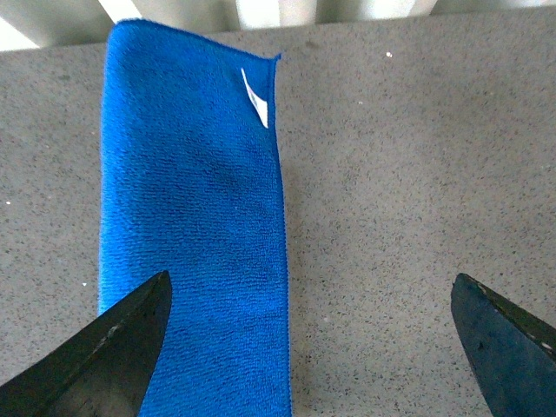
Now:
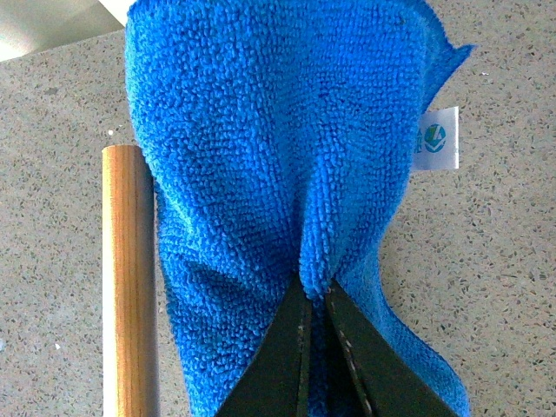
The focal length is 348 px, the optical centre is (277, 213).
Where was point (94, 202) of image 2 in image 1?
[95, 160]
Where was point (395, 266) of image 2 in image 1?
[301, 213]
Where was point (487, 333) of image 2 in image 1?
[351, 254]
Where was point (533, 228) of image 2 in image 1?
[381, 194]
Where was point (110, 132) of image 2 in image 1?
hidden
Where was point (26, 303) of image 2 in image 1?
[35, 230]
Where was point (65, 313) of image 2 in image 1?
[67, 237]
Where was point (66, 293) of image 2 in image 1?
[69, 223]
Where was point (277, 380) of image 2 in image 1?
on the gripper
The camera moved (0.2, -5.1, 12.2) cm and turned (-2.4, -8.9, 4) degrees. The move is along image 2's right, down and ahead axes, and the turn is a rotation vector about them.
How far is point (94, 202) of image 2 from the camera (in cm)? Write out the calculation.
In image 1: (95, 160)
Lens distortion: small
With the camera's turn undone = (95, 160) rotated by (2.4, 8.9, -4) degrees = (155, 159)
Parallax in x = 155 − 94 = 61 px
Pixels from centre = 155 − 277 = -122 px
Depth = (focal length × move right − pixels from centre × move ahead) / parallax = (348 × 0.2 − (-122) × 12.2) / 61 = (69.6 − (-1488.4)) / 61 = 1558 / 61 = 25.5 cm
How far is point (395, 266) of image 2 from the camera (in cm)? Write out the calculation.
In image 1: (301, 213)
Lens distortion: small
With the camera's turn undone = (301, 213) rotated by (2.4, 8.9, -4) degrees = (356, 195)
Parallax in y = 195 − 266 = -71 px
Pixels from centre = 195 − 213 = -18 px
Depth = (focal length × move down − pixels from centre × move ahead) / parallax = (348 × (-5.1) − (-18) × 12.2) / (-71) = (-1774.8 − (-219.6)) / (-71) = -1555.2 / (-71) = 21.9 cm
